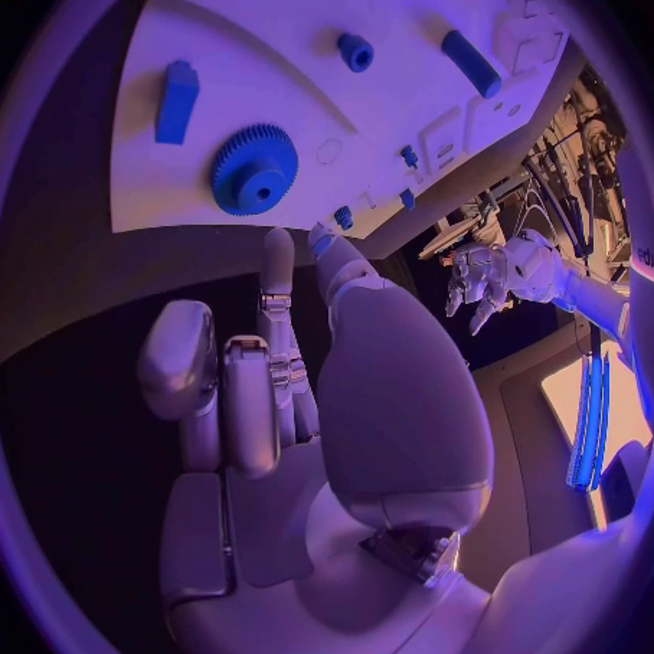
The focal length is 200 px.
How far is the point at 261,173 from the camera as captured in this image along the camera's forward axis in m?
0.096

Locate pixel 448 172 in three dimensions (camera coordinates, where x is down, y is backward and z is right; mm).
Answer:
(-212, -255, 209)

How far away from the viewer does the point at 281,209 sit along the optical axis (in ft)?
0.578

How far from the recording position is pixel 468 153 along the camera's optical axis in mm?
210

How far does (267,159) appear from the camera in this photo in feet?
0.312

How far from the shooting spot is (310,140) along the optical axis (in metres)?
0.116

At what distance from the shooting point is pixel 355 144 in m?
0.138

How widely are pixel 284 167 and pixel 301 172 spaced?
0.140ft

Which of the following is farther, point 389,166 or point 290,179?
point 389,166

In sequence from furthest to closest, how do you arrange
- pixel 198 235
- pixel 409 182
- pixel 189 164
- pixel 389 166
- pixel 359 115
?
pixel 409 182
pixel 389 166
pixel 198 235
pixel 359 115
pixel 189 164

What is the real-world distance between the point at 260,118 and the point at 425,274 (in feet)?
8.842

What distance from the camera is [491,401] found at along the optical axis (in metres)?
1.781

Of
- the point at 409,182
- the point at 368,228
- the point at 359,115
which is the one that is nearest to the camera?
the point at 359,115

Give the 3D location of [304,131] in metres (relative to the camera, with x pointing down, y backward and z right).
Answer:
(-0.106, -0.106, -0.015)

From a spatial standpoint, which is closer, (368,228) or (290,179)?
(290,179)

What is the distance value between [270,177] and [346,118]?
63 mm

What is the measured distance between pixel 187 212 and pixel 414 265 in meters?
2.680

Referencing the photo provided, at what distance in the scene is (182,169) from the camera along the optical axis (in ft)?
0.270

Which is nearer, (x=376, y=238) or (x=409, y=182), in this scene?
(x=409, y=182)

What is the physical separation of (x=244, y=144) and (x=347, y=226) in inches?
6.91

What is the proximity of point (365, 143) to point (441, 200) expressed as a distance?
0.373 meters

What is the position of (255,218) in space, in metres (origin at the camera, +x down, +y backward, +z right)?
(-0.083, -0.167, -0.068)

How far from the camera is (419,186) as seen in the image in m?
0.268
